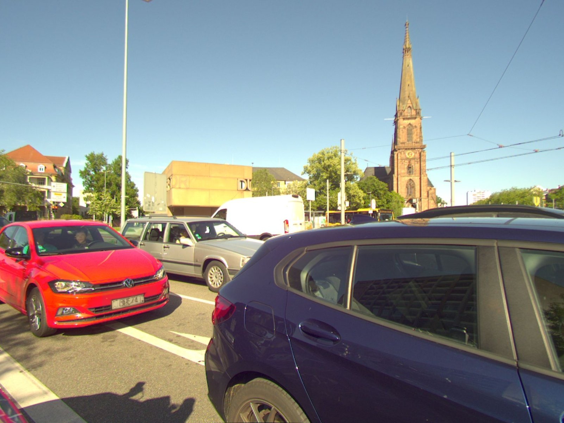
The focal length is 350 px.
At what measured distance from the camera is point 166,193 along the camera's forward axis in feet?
50.1

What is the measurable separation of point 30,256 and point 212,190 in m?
34.6

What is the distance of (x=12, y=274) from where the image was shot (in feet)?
15.5

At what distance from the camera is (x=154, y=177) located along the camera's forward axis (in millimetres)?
14715

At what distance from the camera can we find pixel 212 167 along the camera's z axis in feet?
128

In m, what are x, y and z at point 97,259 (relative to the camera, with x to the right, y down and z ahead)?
(-2.51, 0.63, 4.66)

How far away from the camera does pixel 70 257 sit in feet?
15.0

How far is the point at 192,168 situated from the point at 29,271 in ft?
113

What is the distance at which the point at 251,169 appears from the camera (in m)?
40.8

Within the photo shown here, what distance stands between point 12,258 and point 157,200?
1000cm

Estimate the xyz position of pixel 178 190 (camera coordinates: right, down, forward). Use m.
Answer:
(-11.06, -2.20, 37.23)

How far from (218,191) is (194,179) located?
2.97m

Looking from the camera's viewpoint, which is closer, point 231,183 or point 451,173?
point 451,173

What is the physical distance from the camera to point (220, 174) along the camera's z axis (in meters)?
39.3

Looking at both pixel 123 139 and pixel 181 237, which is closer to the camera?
pixel 181 237

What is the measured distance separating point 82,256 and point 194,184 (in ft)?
112

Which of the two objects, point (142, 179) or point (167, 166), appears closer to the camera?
point (142, 179)

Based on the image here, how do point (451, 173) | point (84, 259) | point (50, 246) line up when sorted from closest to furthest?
1. point (84, 259)
2. point (50, 246)
3. point (451, 173)

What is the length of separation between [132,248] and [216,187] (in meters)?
34.1

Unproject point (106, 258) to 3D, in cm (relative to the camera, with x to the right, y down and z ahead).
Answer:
(-237, 62, 464)

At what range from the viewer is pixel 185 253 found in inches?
284

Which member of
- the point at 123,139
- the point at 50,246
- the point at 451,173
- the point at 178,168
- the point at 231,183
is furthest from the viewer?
the point at 231,183

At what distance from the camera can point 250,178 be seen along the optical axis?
40.8m
